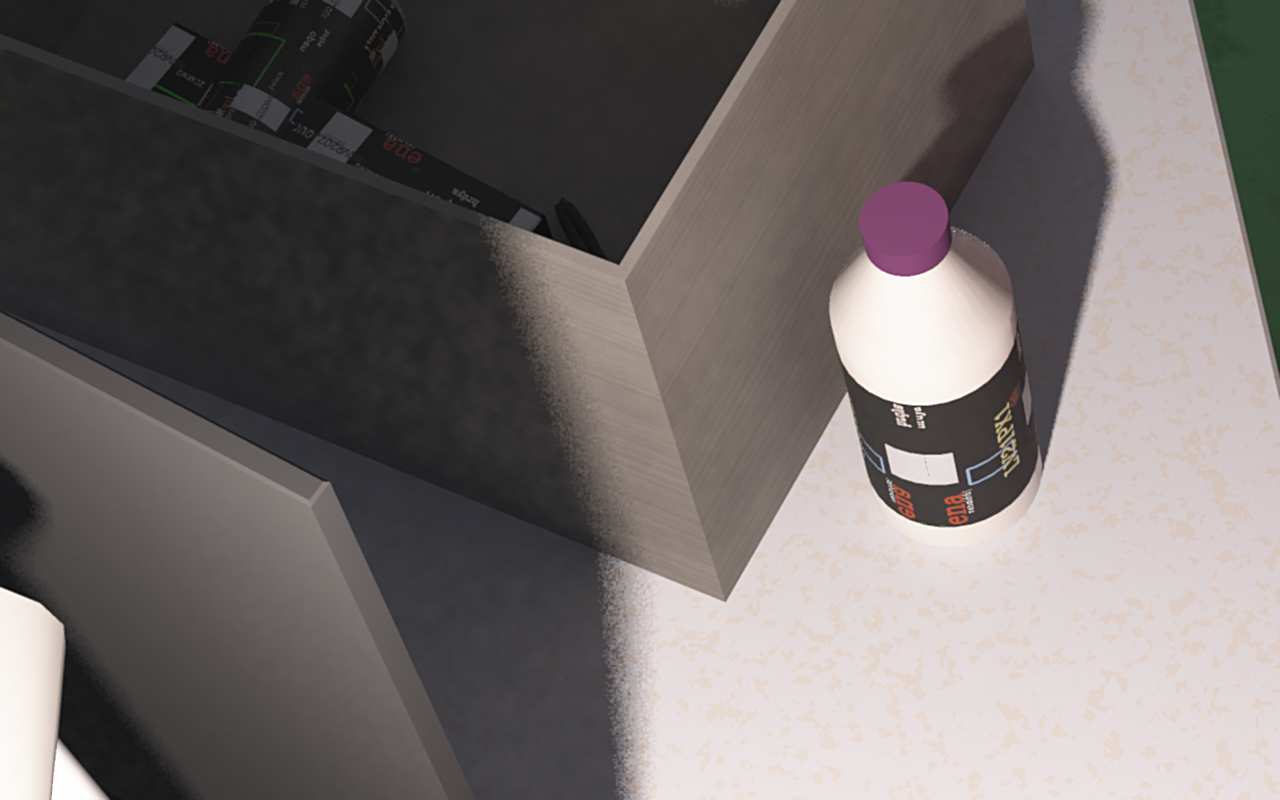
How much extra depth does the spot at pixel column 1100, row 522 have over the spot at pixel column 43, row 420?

The spot at pixel column 1100, row 522 sits 1.4 ft further back.

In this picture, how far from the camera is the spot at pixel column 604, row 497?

Somewhere near 5.0 ft.

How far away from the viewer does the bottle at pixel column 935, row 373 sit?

Close to 4.7 ft.

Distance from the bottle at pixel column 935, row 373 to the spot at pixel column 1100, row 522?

Close to 0.4 ft.

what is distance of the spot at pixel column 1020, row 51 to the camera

Depth: 5.3 ft.

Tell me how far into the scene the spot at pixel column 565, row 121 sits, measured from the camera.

5.5 ft, roughly.

